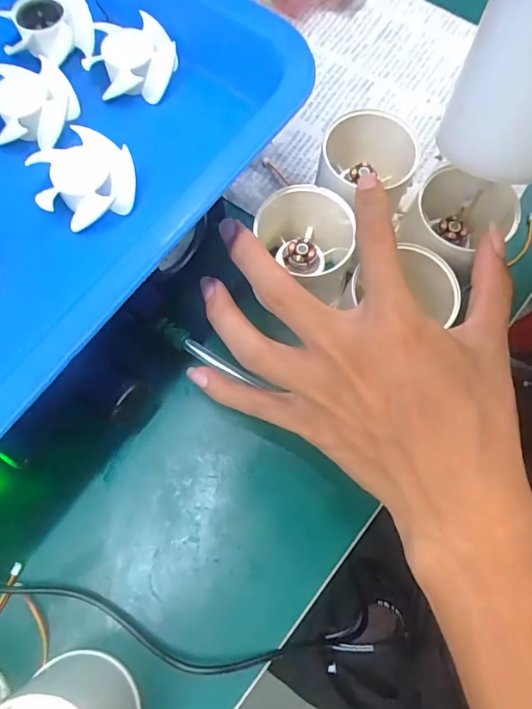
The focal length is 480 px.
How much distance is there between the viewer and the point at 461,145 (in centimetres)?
21.1

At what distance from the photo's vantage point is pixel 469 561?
0.185 meters

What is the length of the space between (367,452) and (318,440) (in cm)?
2.4

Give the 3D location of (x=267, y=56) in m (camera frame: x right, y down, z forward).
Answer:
(0.001, -0.133, 0.214)

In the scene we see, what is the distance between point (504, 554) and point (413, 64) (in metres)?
0.311

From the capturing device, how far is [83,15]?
23.4 centimetres

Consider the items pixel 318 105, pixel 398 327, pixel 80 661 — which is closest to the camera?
pixel 398 327

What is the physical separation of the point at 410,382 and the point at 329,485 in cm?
8.4

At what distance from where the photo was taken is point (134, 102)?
0.238 m

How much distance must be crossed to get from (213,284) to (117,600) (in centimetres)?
16.0

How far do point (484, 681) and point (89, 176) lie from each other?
260 millimetres

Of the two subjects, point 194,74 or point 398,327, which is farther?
point 194,74

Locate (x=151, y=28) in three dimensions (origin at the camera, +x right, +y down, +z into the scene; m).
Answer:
(-0.056, -0.159, 0.234)

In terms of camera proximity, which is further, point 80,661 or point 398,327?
point 80,661

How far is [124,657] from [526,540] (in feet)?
0.599

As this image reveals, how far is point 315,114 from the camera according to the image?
314mm

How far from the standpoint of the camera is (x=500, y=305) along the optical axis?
0.215 meters

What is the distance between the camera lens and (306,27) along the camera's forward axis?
0.338m

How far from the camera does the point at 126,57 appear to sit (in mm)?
228

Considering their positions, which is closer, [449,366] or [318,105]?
[449,366]

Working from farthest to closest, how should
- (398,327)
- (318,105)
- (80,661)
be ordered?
(318,105) > (80,661) > (398,327)

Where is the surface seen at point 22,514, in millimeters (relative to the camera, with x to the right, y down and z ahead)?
(-122, 80, 241)

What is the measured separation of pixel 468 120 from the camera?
0.203 metres
